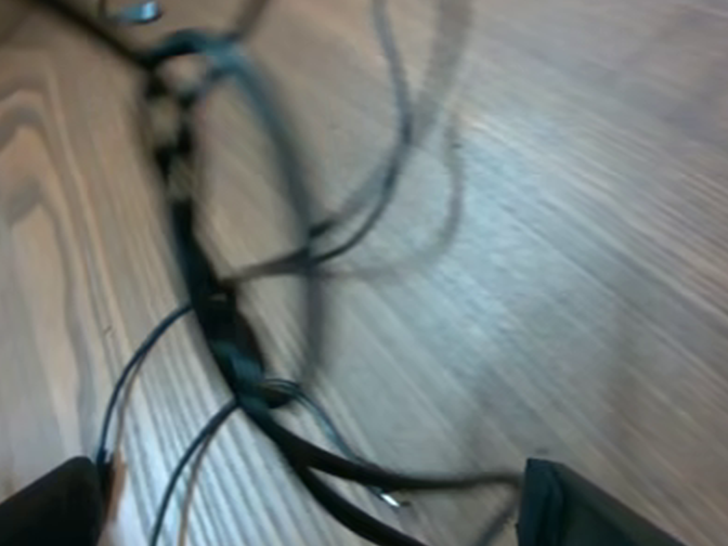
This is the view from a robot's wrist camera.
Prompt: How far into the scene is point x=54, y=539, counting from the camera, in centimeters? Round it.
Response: Estimated at 8 cm.

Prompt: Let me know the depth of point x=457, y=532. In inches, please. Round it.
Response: Estimated at 8 in.

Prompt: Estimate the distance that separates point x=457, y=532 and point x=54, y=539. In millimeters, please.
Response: About 166 mm apart.

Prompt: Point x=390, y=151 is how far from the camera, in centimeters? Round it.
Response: Its depth is about 31 cm.

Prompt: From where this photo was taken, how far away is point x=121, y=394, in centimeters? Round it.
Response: Approximately 32 cm.

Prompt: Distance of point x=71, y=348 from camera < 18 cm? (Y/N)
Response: N

